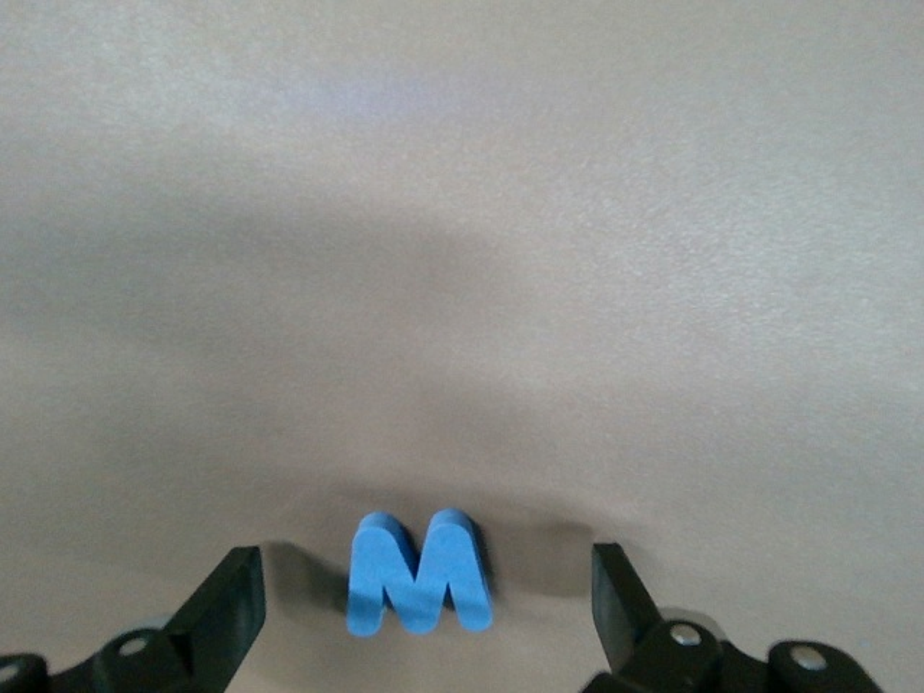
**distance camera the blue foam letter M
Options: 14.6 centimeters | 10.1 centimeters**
14.6 centimeters

